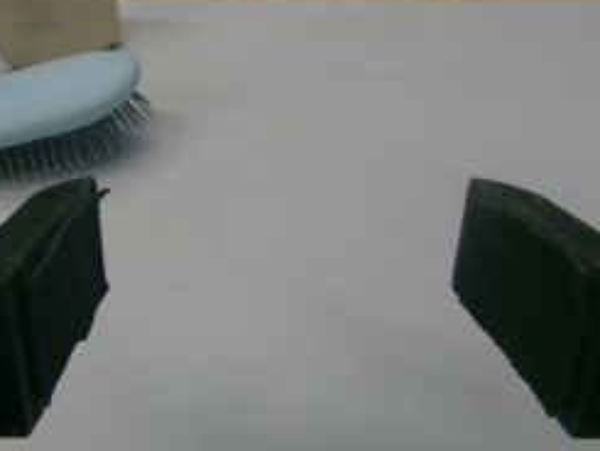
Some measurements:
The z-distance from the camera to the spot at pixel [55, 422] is 6.0 in.
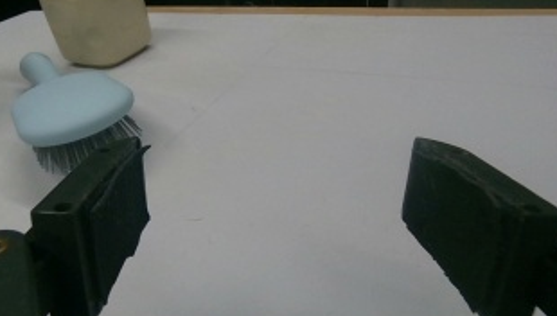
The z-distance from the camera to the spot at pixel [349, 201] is 7.8 in.
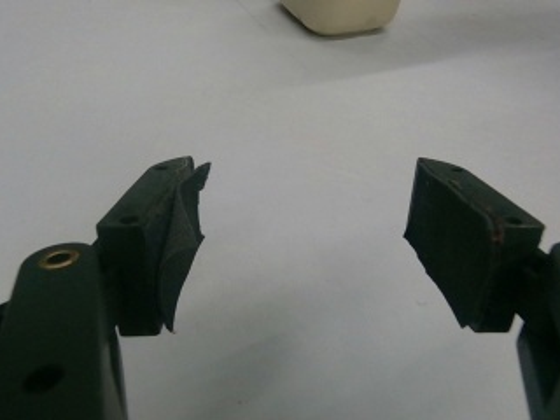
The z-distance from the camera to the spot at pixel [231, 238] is 6.2 in.
